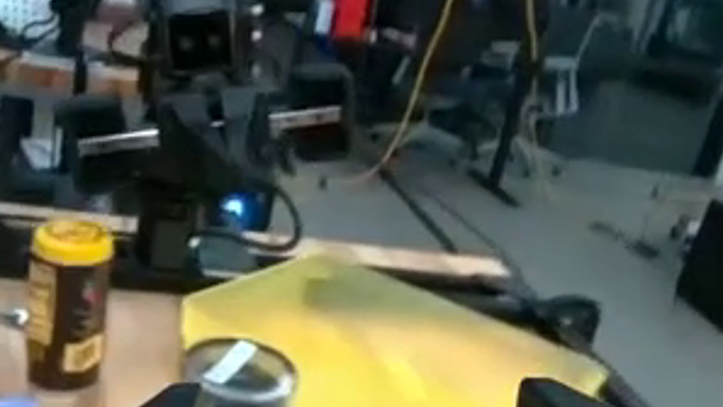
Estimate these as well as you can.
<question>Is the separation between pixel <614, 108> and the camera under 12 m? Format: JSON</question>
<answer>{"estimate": true}</answer>
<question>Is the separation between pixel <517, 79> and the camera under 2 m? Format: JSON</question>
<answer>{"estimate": false}</answer>
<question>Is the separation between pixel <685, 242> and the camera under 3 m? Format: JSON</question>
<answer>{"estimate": false}</answer>
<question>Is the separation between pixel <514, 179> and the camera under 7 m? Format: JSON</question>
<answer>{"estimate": true}</answer>
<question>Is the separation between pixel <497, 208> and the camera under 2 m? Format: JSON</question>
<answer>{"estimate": false}</answer>
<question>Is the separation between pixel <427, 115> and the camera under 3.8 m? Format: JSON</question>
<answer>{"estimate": false}</answer>
